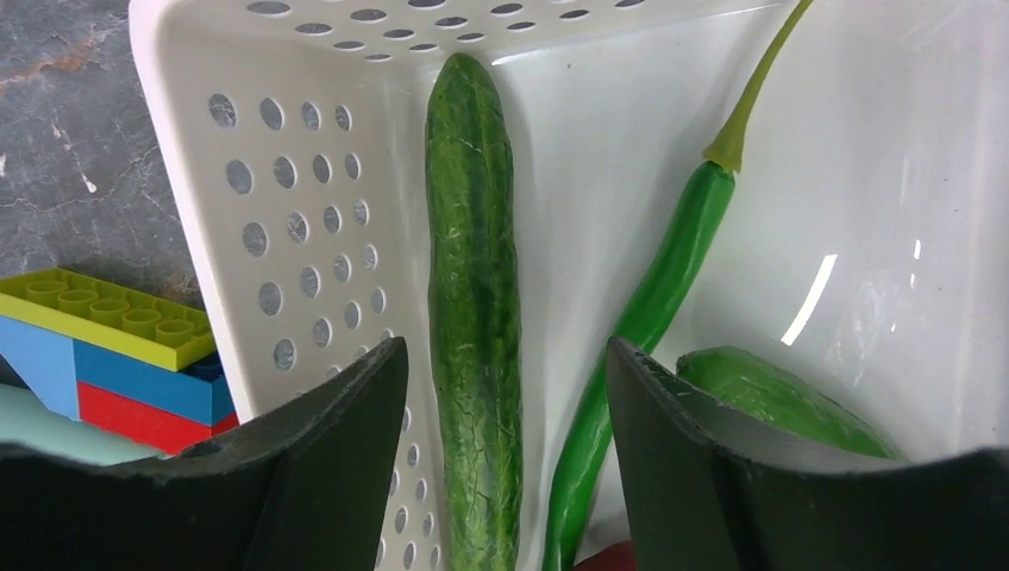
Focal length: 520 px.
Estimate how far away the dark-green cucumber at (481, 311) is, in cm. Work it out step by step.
Real size ≈ 2.7 cm
Opposite edges: (430, 314), (519, 310)
Apparent size = sqrt((519 - 430)^2 + (314 - 310)^2) = 89 px
Distance from the camera = focal length * real size / apparent size = 520 * 2.7 / 89 = 15.8 cm
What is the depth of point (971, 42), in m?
0.133
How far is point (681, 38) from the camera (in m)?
0.148
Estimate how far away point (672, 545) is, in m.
0.088
